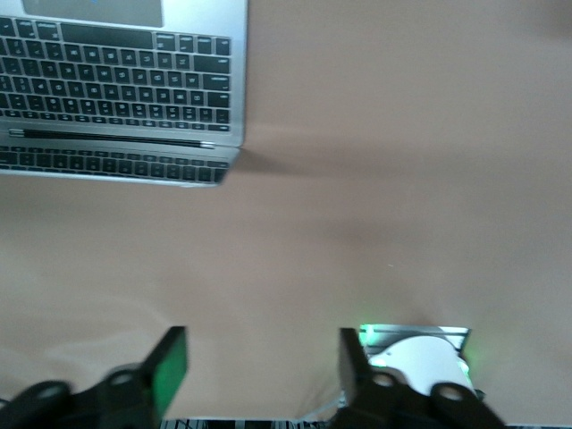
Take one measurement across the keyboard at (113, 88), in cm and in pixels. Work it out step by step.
Physical size ≈ 10.1 cm
Endpoints: (110, 123), (119, 29)
Size in the image = √((119 − 110)² + (123 − 29)²) = 94 px
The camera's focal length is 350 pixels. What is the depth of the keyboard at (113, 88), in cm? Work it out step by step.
Depth = focal length × physical size ÷ size in the image = 350 × 10.1 ÷ 94 = 37.6 cm
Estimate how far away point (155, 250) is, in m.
0.493
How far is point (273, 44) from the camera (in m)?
0.377
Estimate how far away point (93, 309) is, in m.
0.540
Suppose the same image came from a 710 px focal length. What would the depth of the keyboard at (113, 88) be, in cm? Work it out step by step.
Depth = focal length × physical size ÷ size in the image = 710 × 10.1 ÷ 94 = 76.3 cm
